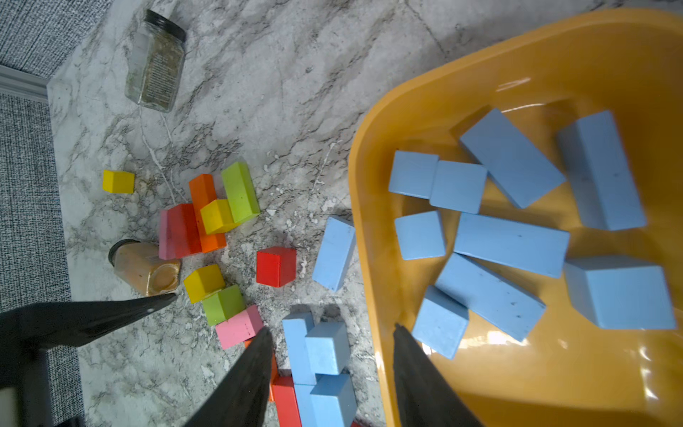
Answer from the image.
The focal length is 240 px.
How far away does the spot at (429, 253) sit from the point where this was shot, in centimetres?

roughly 16.8 centimetres

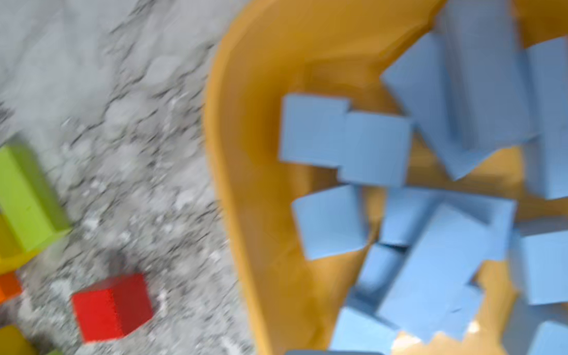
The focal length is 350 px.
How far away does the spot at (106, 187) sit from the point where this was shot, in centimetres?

roughly 24.9 centimetres

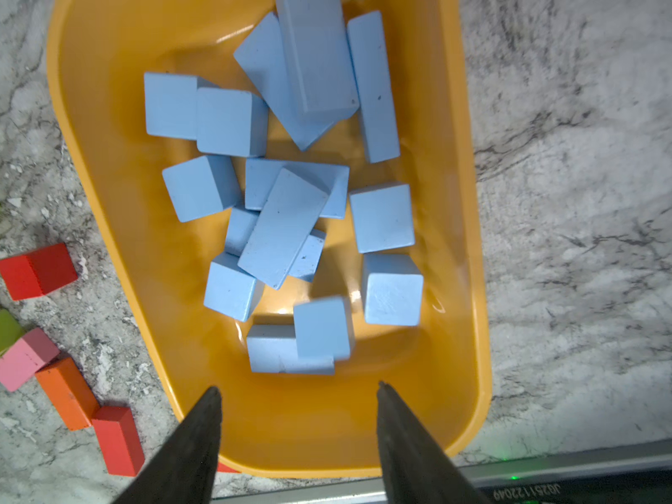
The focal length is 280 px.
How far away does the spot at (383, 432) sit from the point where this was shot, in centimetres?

roughly 9.7 centimetres

